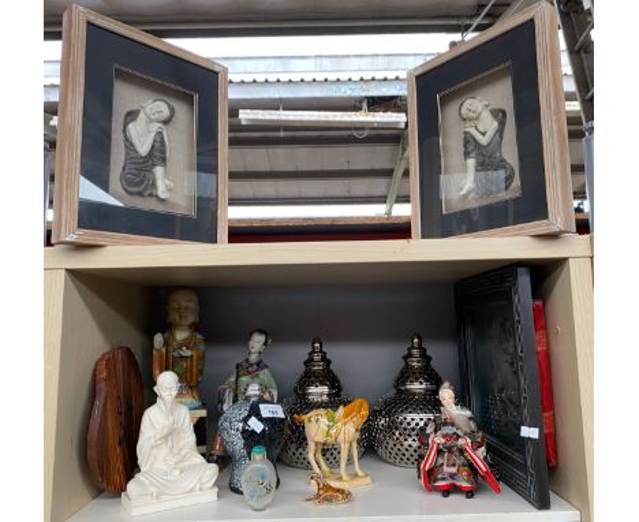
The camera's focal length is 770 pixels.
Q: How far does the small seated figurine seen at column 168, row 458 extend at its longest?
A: 18.0 centimeters
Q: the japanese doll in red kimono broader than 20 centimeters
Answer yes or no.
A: no
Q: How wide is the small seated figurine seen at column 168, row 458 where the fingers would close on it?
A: 10.3 centimeters
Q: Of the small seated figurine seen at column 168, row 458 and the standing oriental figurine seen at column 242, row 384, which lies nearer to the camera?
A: the small seated figurine
